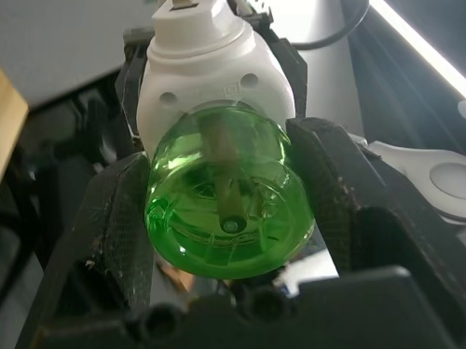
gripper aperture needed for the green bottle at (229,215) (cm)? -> 3.9
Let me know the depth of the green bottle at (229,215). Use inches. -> 3.7
